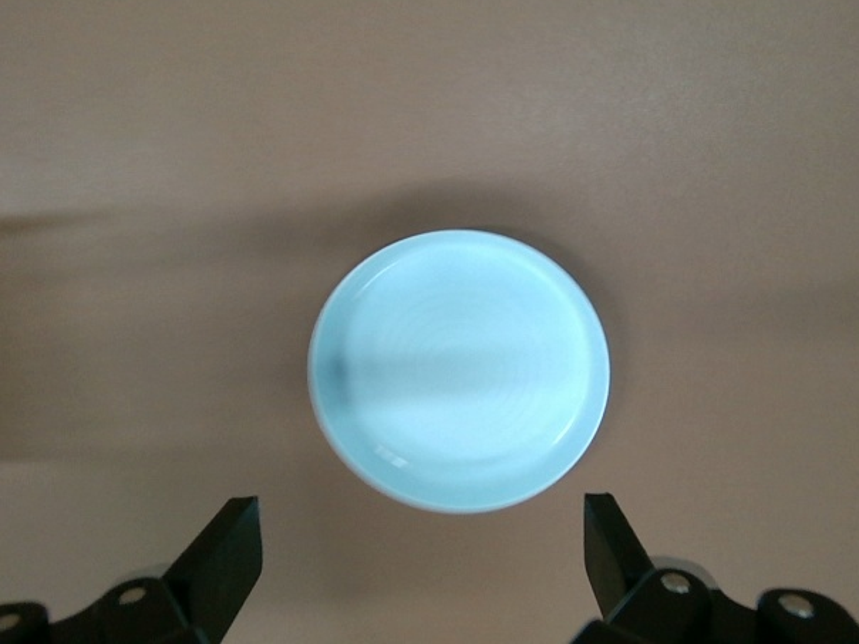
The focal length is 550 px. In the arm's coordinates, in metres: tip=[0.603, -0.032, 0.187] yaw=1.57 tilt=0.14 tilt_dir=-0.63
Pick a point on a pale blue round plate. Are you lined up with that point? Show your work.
Pale blue round plate: at (460, 358)
Spot straight below the gripper: (463, 331)
Error right in the image ~ -0.002 m
Error up in the image ~ -0.018 m
Image right, in the arm's axes = (cos(yaw), sin(yaw)) = (cos(1.57), sin(1.57)) = (0.001, 1.000)
Image up, in the arm's axes = (-sin(yaw), cos(yaw)) = (-1.000, 0.001)
Move = error right * image right + error up * image up = -0.002 * (0.001, 1.000) + (-0.018) * (-1.000, 0.001) = (0.018, -0.002) m
New position = tip + move = (0.603, -0.032) + (0.018, -0.002) = (0.621, -0.034) m
Distance to move = sqrt(0.018**2 + (-0.002)**2) = 0.018 m
Lined up (within 0.02 m)? 0.018 < 0.02, so yes
